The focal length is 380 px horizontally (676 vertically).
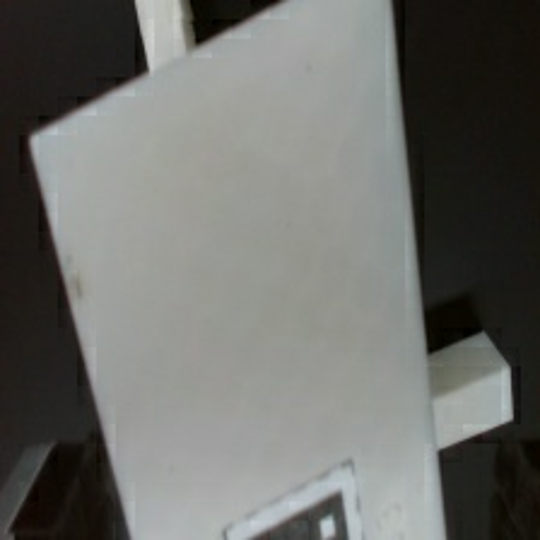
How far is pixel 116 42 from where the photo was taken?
222 millimetres

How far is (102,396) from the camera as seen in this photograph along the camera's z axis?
0.07m

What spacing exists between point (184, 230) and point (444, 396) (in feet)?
0.67

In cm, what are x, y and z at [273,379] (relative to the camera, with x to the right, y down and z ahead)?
(0.0, 1.1, 6.8)

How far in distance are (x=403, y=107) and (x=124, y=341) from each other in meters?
0.20

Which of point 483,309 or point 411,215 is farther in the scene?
point 483,309

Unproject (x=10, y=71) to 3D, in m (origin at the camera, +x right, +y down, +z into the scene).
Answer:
(-0.155, -0.065, 0.225)

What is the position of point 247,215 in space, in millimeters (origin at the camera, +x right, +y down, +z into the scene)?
(-4, -5, 63)

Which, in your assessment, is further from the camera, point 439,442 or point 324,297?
point 439,442

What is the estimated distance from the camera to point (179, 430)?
6.8 cm

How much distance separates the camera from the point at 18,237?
0.789ft

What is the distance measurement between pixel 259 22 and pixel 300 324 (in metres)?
0.03

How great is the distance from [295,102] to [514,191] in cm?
22.7

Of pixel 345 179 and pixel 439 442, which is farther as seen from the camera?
pixel 439 442

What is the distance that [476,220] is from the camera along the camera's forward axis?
23.9cm

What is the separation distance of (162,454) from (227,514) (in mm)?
14

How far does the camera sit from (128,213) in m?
0.06

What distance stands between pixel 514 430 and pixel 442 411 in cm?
7.8

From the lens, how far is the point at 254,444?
6.9 cm

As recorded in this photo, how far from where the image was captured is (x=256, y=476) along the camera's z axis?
7.0cm

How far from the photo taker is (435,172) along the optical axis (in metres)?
0.23
